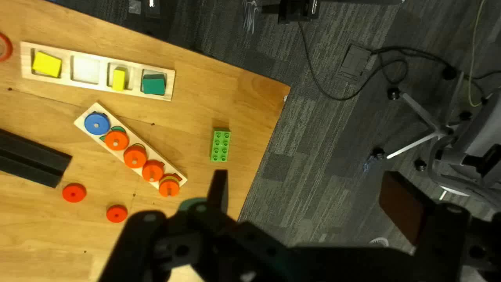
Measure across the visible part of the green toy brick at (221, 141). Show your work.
Actual size ~ 6.6 cm
Edges: (218, 161), (223, 128)
Size in the image = sqrt((223 - 218)**2 + (161 - 128)**2) = 33 px
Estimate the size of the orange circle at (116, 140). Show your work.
Actual size ~ 3.6 cm
Edges: (116, 130), (116, 150)
Size in the image = 150 - 130 = 20 px
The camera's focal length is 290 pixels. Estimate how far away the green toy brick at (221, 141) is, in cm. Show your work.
Depth = focal length * actual size / size in the image = 290 * 6.6 / 33 = 58.0 cm
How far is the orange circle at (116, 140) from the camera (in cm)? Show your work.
Depth = focal length * actual size / size in the image = 290 * 3.6 / 20 = 52.2 cm
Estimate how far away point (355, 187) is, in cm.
187.6
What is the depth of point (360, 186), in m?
1.879
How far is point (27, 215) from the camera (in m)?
0.523
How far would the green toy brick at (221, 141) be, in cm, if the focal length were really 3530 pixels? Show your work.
Depth = focal length * actual size / size in the image = 3530 * 6.6 / 33 = 706.0 cm
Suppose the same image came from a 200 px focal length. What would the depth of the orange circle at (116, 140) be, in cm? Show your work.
Depth = focal length * actual size / size in the image = 200 * 3.6 / 20 = 36.0 cm
